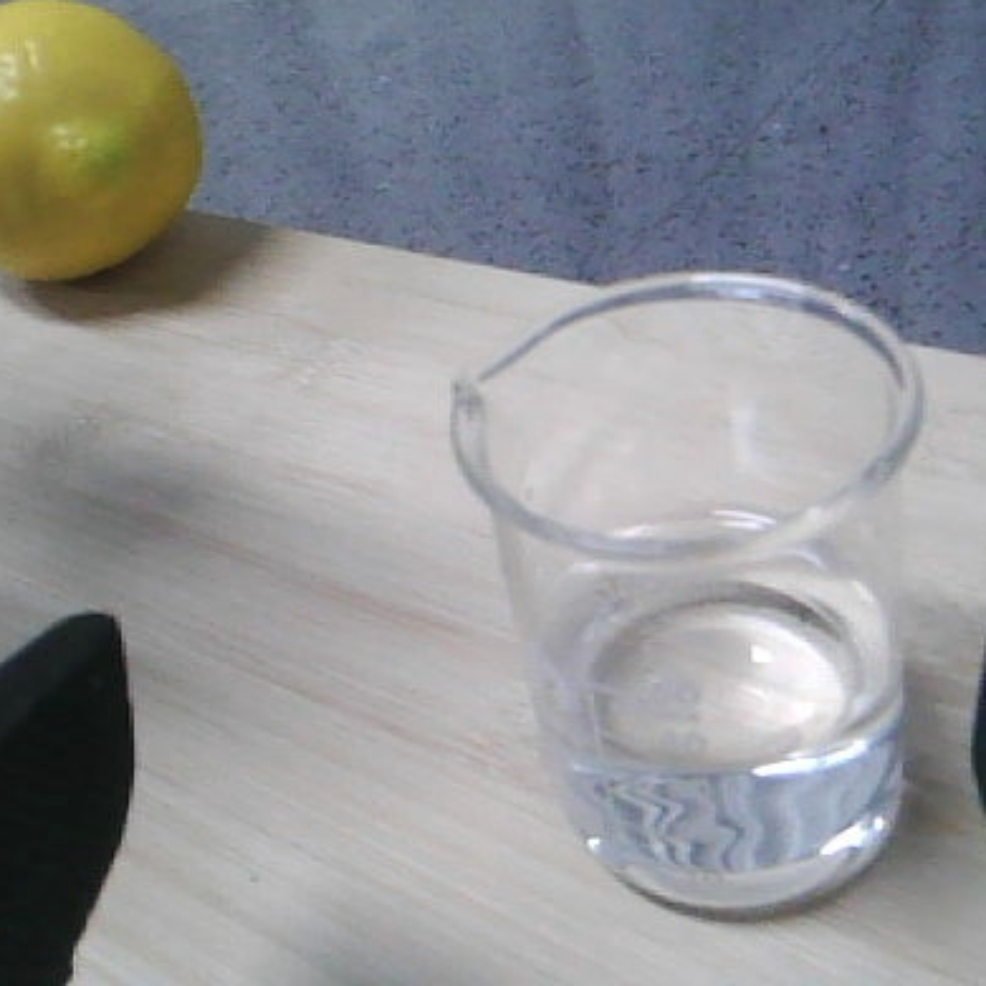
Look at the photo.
For alignment with the lemon, the direction of travel is left.
In the end effector frame, the vertical misalignment between the approach axis and the lemon is 24 mm up.
